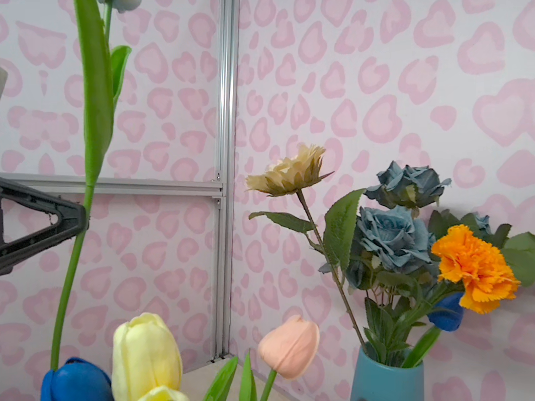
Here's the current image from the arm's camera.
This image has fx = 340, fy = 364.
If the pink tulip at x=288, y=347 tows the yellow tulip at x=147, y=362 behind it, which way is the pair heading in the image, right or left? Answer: Right.
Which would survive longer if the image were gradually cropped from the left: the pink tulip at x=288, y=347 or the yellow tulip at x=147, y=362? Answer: The pink tulip.
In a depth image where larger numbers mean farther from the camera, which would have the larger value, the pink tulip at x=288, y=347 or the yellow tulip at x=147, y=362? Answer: The pink tulip.
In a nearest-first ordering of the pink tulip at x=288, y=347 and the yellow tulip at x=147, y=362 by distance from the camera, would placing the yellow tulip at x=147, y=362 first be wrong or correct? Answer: Correct.
